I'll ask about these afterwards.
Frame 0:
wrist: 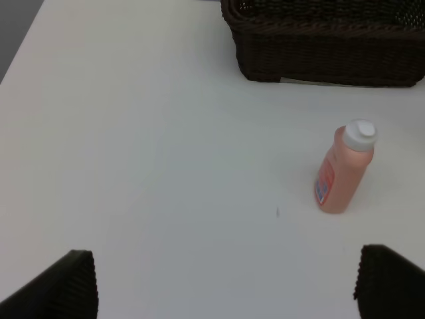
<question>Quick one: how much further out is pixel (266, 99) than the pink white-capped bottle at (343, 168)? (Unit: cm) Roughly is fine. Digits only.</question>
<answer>17</answer>
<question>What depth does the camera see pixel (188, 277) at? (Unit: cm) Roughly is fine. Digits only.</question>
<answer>37</answer>
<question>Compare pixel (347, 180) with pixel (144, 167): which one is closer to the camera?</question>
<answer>pixel (347, 180)</answer>
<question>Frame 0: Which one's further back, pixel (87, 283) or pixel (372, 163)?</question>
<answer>pixel (372, 163)</answer>
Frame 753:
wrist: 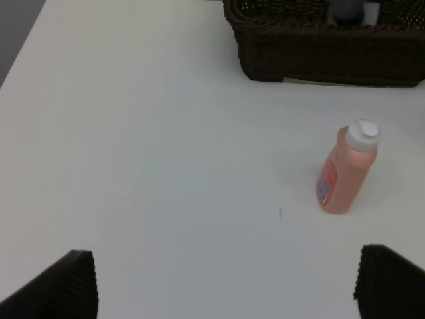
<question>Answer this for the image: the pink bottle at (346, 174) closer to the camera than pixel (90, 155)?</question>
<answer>yep</answer>
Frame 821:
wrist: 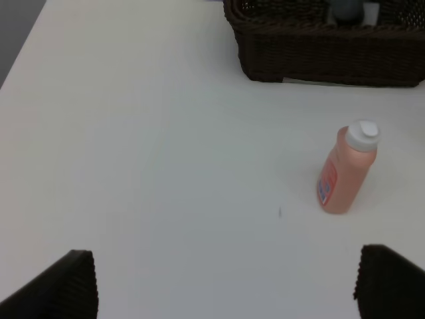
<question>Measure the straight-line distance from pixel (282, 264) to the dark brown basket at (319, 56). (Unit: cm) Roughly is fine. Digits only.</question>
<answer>25</answer>
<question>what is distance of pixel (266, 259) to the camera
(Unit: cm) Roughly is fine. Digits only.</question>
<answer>38</answer>
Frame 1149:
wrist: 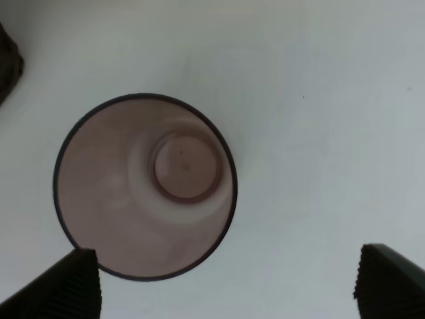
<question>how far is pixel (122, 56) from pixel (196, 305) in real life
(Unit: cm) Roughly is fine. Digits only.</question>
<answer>14</answer>
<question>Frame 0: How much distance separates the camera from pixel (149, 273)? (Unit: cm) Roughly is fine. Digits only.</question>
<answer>37</answer>
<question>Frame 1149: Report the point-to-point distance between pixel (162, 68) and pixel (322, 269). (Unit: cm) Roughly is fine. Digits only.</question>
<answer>14</answer>
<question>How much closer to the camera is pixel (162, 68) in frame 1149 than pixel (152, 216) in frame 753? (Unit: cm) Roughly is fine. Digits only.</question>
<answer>19</answer>
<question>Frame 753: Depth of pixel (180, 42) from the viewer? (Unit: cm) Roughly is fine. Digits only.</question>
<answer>58</answer>
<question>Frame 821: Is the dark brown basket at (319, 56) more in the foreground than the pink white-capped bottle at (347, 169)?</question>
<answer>nope</answer>
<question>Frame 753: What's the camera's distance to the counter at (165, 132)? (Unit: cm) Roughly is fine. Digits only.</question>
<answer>48</answer>
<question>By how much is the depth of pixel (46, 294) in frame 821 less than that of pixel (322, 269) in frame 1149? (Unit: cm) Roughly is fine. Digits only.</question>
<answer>13</answer>
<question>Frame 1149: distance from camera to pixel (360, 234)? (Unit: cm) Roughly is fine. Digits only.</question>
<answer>22</answer>
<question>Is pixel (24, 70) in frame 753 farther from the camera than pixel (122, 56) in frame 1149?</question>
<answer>yep</answer>
